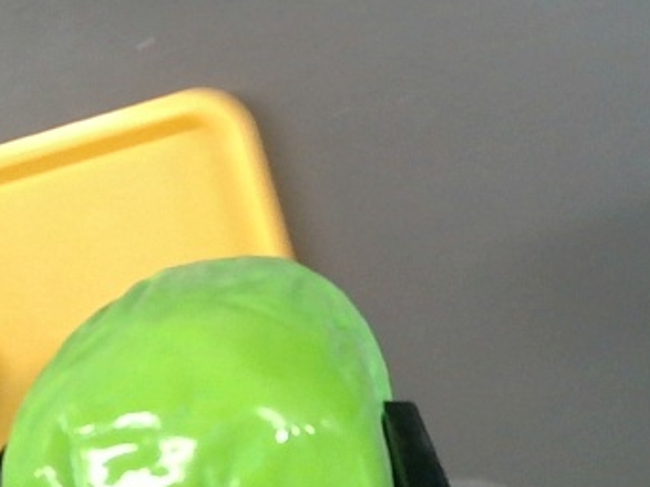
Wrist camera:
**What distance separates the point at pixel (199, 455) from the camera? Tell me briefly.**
Depth: 115 millimeters.

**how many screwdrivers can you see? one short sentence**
There are no screwdrivers in view.

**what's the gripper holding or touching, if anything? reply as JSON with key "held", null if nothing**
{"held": "shiny green rounded object"}

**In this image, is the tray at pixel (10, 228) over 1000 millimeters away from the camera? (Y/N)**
N

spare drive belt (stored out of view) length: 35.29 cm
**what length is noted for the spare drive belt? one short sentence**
The spare drive belt is noted as 35.29 cm long.

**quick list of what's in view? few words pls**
yellow tray, shiny green rounded object, black gripper jaw, grey surface

